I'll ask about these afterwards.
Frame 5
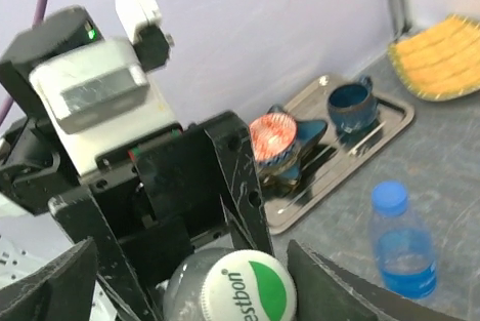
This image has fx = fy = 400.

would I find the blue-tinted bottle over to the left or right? Right.
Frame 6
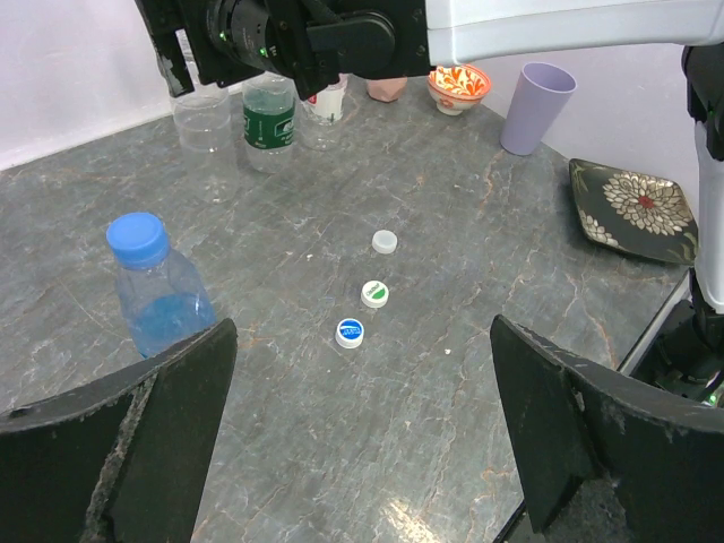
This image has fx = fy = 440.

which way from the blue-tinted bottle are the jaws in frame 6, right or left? Right.
